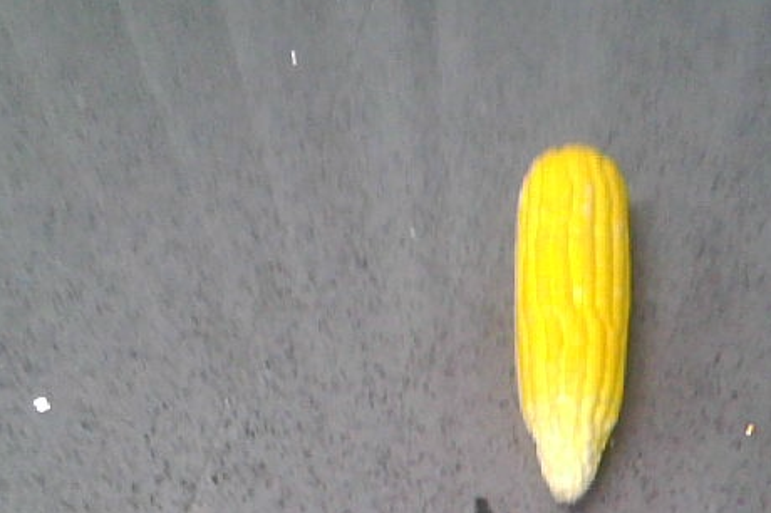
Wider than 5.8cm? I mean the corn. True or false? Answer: False
